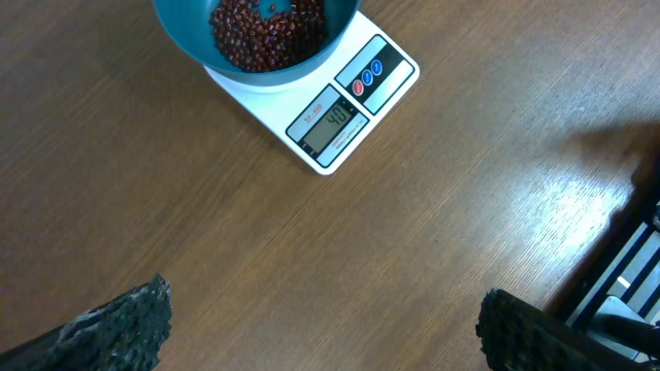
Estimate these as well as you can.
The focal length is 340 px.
Question: So how far away from us is the white scale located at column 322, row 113 in this picture (m)? A rough figure will do. Just the number.
Answer: 0.33

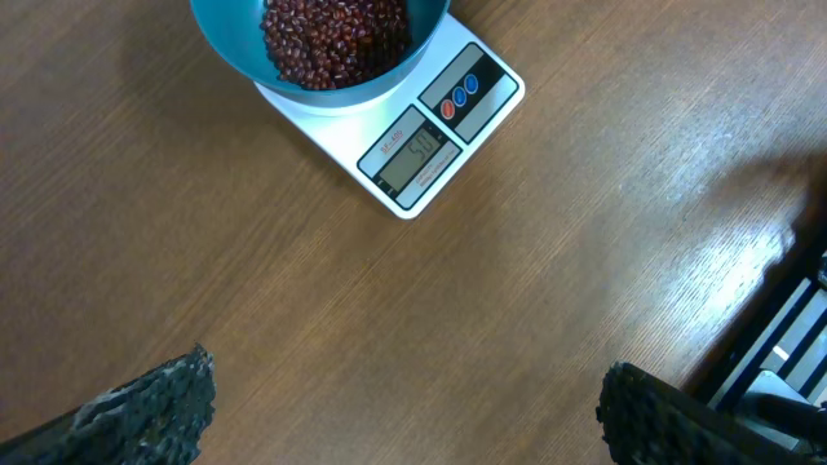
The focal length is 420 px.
Question: So how far away from us is the blue bowl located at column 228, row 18 in this picture (m)? A rough figure will do. Just the number.
Answer: 0.29

